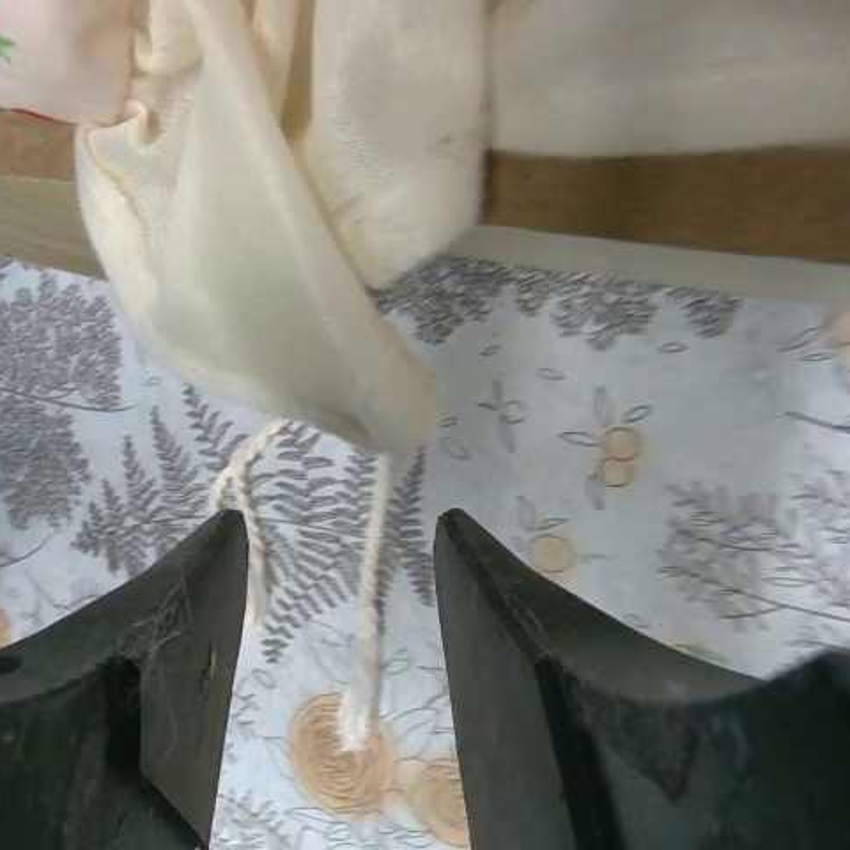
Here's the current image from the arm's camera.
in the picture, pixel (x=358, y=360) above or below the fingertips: above
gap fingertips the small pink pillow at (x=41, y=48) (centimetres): 9.3
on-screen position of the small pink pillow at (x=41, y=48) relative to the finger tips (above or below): above
